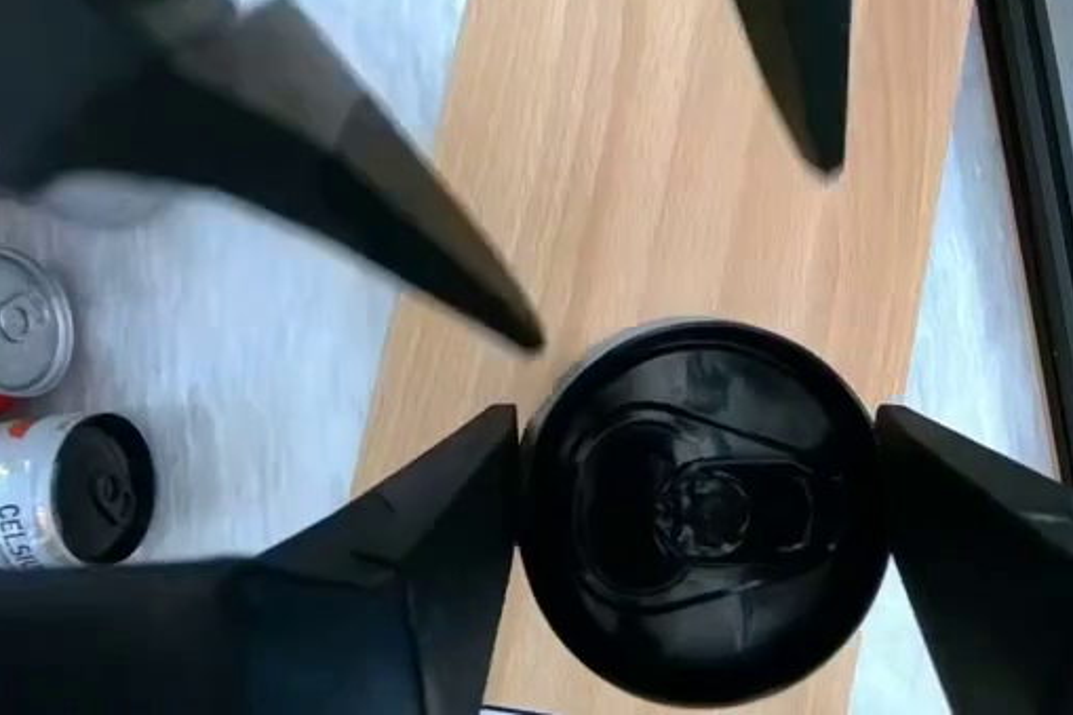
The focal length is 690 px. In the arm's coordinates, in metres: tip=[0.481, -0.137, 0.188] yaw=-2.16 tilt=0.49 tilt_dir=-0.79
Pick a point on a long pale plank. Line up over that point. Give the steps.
Long pale plank: at (629, 176)
Spot straight below the gripper: (698, 454)
Gap right in the picture ≈ 0.002 m
Gap up in the picture ≈ 0.095 m
Picture right, in the arm's axes = (cos(yaw), sin(yaw)) = (cos(-2.16), sin(-2.16)) = (-0.556, -0.831)
Picture up, in the arm's axes = (-sin(yaw), cos(yaw)) = (0.831, -0.556)
Move = gap right × picture right + gap up × picture up = 0.002 × (-0.556, -0.831) + 0.095 × (0.831, -0.556) = (0.078, -0.054) m
New position = tip + move = (0.481, -0.137) + (0.078, -0.054) = (0.559, -0.191) m
Distance to move = √(0.078² + (-0.054)²) = 0.095 m
Lined up already (within 0.02 m)? 0.095 ≥ 0.02, so no
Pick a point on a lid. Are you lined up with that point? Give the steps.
Lid: at (15, 304)
Spot straight below the gripper: (698, 454)
Gap right in the picture ≈ -0.214 m
Gap up in the picture ≈ 0.045 m
Picture right, in the arm's axes = (cos(yaw), sin(yaw)) = (cos(-2.16), sin(-2.16)) = (-0.556, -0.831)
Picture up, in the arm's axes = (-sin(yaw), cos(yaw)) = (0.831, -0.556)
Move = gap right × picture right + gap up × picture up = -0.214 × (-0.556, -0.831) + 0.045 × (0.831, -0.556) = (0.156, 0.153) m
New position = tip + move = (0.481, -0.137) + (0.156, 0.153) = (0.637, 0.016) m
Distance to move = √(0.156² + 0.153²) = 0.219 m
Lined up (within 0.02 m)? 0.219 ≥ 0.02, so no
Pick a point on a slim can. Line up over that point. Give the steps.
Slim can: at (57, 471)
Spot straight below the gripper: (698, 454)
Gap right in the picture ≈ -0.185 m
Gap up in the picture ≈ -0.013 m
Picture right, in the arm's axes = (cos(yaw), sin(yaw)) = (cos(-2.16), sin(-2.16)) = (-0.556, -0.831)
Picture up, in the arm's axes = (-sin(yaw), cos(yaw)) = (0.831, -0.556)
Move = gap right × picture right + gap up × picture up = -0.185 × (-0.556, -0.831) + (-0.013) × (0.831, -0.556) = (0.092, 0.161) m
New position = tip + move = (0.481, -0.137) + (0.092, 0.161) = (0.573, 0.024) m
Distance to move = √(0.092² + 0.161²) = 0.185 m
Lined up already (within 0.02 m)? 0.185 ≥ 0.02, so no
